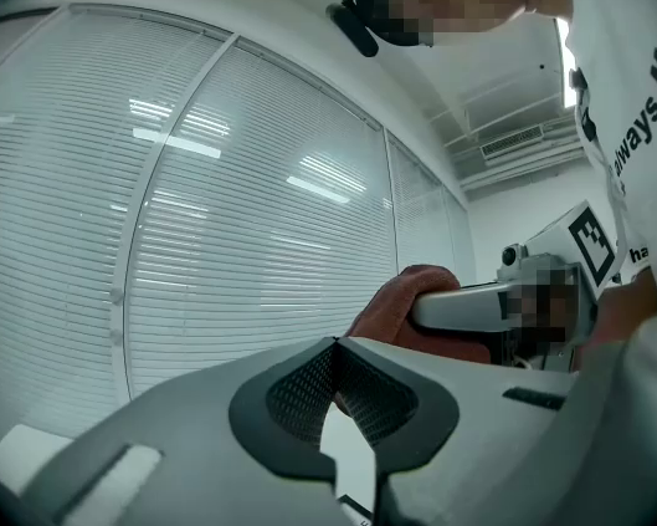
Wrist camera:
Between the surface at 406,233 and the surface at 458,91, what's the distance?
(A) 889.8 centimetres
(B) 230.1 centimetres
(C) 1750.0 centimetres
(D) 452.5 centimetres

(B) 230.1 centimetres

The surface at 184,368 closer than the surface at 271,204?
(A) No
(B) Yes

(B) Yes

Estimate the true distance between the surface at 271,204 and the surface at 270,299.
(A) 16.0 centimetres
(B) 8.1 centimetres
(C) 62.7 centimetres
(D) 31.7 centimetres

(D) 31.7 centimetres

Straight-line distance, the surface at 212,97 to the surface at 184,368?
(A) 131.7 centimetres
(B) 88.1 centimetres

(B) 88.1 centimetres

What's farther from the viewpoint: the surface at 270,299 or the surface at 492,203?
(A) the surface at 492,203
(B) the surface at 270,299

(A) the surface at 492,203

Can you tell how far the surface at 458,91 is from the camera?
(A) 43.6 centimetres
(B) 80.6 centimetres
(C) 149.0 centimetres
(D) 275.3 centimetres

(C) 149.0 centimetres

Give me the range from the camera to the surface at 212,97.
(A) 10.4 centimetres
(B) 22.3 centimetres
(C) 4.8 centimetres
(D) 47.8 centimetres

(D) 47.8 centimetres

Find the depth of the surface at 406,233.
(A) 112.9 centimetres
(B) 391.2 centimetres
(C) 210.2 centimetres

(A) 112.9 centimetres

